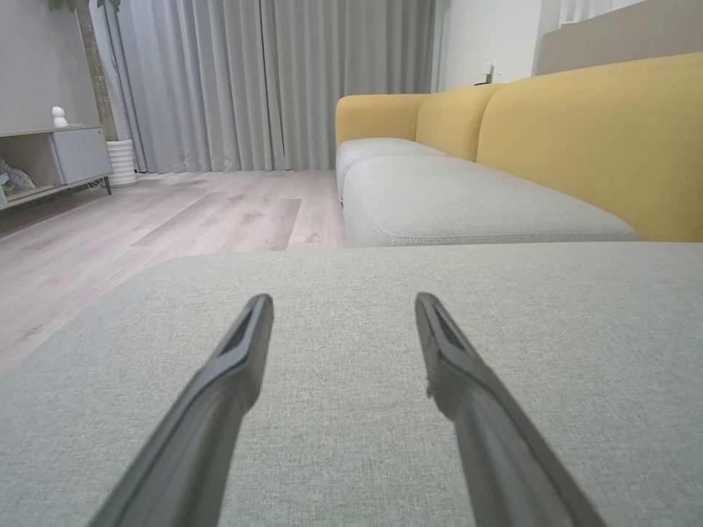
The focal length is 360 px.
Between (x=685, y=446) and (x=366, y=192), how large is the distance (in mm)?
897

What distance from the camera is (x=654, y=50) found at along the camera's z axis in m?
1.083

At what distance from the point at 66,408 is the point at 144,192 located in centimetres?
290.5

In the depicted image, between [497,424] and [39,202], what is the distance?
325.5cm

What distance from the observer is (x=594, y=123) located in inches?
35.73

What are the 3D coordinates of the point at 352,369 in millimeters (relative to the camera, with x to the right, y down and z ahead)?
(1, 76, 252)

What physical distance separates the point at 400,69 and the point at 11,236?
3.321 m

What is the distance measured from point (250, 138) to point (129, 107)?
115.3 centimetres

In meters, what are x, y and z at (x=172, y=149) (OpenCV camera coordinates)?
(-1.781, -1.134, 3.541)

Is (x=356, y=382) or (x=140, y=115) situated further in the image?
(x=140, y=115)

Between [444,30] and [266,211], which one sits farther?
[444,30]

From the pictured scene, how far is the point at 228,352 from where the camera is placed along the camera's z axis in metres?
0.080

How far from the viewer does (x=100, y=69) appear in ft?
8.857

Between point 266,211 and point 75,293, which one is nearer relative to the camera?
point 75,293

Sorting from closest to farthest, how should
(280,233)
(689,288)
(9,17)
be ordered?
(689,288) → (280,233) → (9,17)

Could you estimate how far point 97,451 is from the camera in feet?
0.646

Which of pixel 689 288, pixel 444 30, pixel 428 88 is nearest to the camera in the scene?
pixel 689 288

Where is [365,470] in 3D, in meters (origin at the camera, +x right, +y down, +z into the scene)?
(0.008, 0.111, 0.186)

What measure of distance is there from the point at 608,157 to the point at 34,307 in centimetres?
168.2

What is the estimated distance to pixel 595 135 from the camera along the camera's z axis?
2.968 feet

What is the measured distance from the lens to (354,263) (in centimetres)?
43.3

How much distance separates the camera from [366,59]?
11.306ft

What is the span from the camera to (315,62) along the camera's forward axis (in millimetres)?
3409
